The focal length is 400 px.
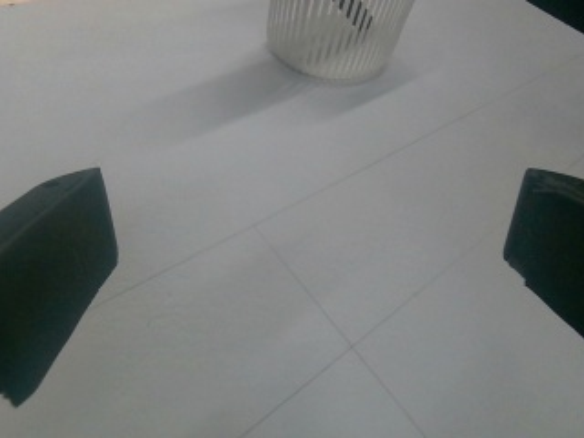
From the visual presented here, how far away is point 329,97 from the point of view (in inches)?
13.48

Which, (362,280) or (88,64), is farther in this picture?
(88,64)

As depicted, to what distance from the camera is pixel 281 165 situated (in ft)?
0.933

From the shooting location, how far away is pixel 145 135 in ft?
0.907

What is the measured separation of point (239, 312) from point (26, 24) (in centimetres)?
30.7

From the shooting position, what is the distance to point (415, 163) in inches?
12.33

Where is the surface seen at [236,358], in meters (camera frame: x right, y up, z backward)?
(-0.028, -0.070, -0.199)

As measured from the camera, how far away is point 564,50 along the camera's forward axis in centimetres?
48.4

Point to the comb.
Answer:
[353, 13]

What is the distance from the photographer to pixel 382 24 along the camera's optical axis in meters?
0.319

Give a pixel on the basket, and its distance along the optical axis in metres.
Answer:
(336, 37), 0.316 metres

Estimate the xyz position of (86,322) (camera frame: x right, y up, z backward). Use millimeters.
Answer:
(-103, -52, -195)

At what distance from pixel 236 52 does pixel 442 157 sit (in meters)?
0.203

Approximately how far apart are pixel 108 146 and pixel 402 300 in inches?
8.45

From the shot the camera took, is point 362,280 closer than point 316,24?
Yes

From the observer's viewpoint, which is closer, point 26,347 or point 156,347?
point 26,347

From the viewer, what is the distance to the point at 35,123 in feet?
0.864

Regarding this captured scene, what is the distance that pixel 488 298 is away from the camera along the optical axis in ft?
0.824

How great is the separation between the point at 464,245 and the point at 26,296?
266mm
